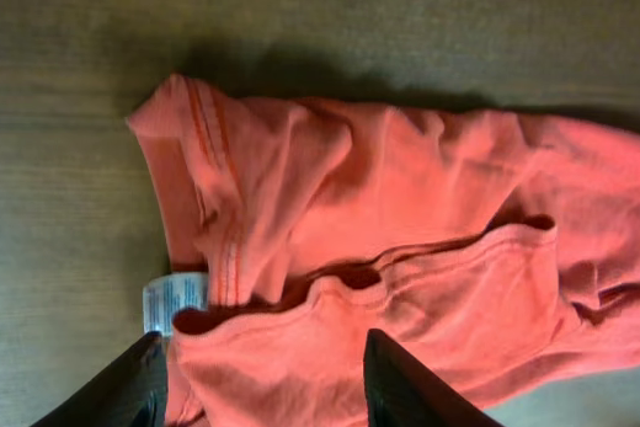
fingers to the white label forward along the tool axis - 5.8 cm
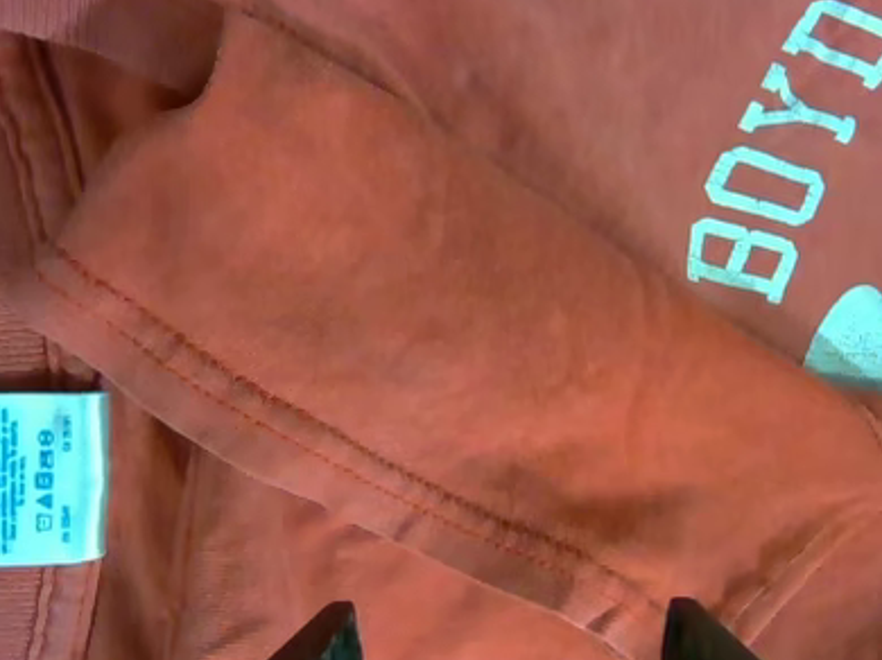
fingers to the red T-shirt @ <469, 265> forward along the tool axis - 8.8 cm
